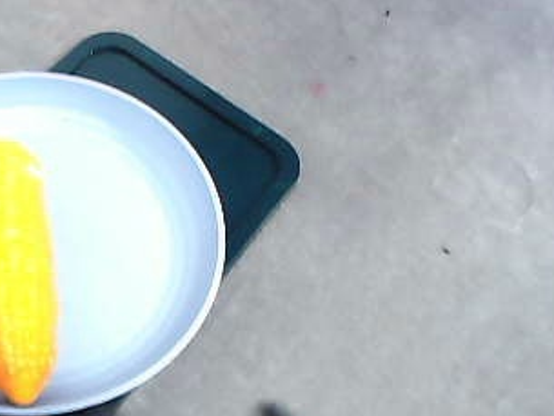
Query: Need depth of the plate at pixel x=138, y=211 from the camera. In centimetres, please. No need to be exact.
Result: 47 cm.
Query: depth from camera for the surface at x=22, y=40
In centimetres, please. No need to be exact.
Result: 52 cm.
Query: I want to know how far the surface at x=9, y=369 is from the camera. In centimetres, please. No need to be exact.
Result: 38 cm.
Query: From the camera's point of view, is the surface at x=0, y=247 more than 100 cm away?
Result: No.
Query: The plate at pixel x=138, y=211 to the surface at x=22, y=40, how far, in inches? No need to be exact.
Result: 6 in.
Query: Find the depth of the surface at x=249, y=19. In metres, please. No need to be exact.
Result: 0.57 m.
